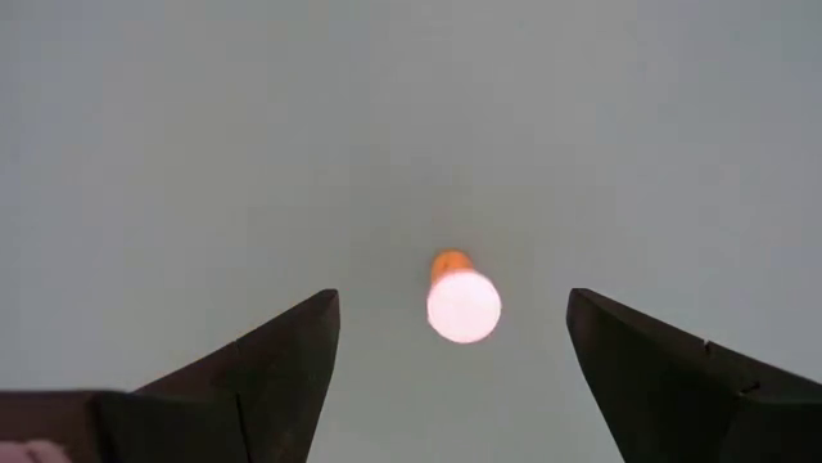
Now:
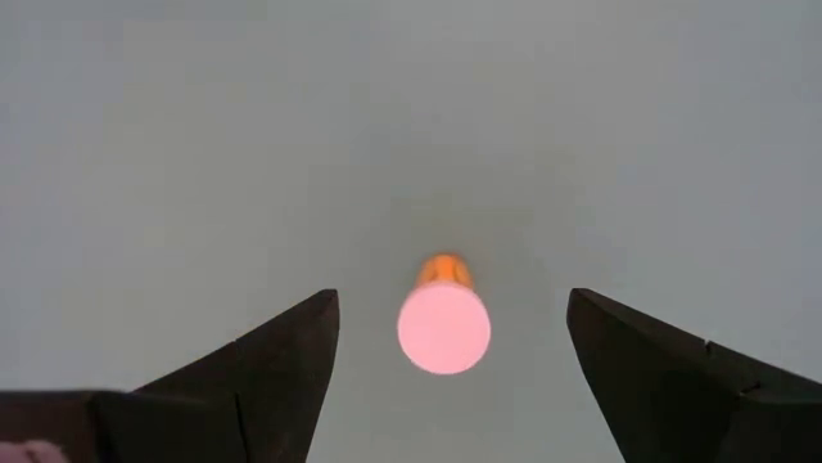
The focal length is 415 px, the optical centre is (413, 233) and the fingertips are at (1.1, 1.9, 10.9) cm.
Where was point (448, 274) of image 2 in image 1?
[459, 265]
